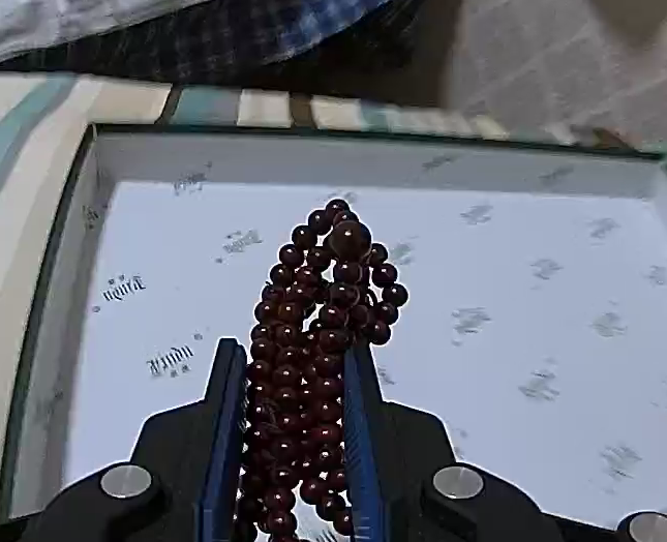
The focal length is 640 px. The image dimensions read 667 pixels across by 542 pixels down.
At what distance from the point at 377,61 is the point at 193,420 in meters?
1.012

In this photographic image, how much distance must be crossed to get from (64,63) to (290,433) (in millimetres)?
535

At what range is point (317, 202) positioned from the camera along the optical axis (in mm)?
312

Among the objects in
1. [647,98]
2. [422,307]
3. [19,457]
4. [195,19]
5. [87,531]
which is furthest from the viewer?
[647,98]

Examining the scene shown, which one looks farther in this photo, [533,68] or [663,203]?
[533,68]

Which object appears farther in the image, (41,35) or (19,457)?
(41,35)

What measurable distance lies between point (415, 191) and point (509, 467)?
15.7 centimetres

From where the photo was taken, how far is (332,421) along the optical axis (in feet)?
0.369

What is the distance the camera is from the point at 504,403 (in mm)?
245

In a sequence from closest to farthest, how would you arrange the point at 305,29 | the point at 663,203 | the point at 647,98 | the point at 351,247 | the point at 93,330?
the point at 351,247, the point at 93,330, the point at 663,203, the point at 305,29, the point at 647,98

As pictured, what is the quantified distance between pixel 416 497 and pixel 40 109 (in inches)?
13.72

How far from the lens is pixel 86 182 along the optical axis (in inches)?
10.65

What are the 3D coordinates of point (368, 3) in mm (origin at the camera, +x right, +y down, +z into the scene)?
(45, -320, 720)

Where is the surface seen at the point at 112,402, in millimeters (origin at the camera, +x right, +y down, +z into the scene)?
(-78, 49, 216)

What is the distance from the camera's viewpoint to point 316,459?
110 mm

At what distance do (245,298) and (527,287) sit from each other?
13.2 centimetres

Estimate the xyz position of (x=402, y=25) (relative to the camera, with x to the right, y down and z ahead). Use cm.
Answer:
(11.5, -39.2, 96.7)

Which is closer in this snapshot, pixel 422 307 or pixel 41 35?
pixel 422 307

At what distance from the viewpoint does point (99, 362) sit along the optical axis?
8.95 inches

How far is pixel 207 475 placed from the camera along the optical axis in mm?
82

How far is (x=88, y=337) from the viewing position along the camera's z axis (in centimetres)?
23.3

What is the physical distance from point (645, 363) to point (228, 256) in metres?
0.198

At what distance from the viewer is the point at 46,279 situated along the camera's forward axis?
21.2 cm
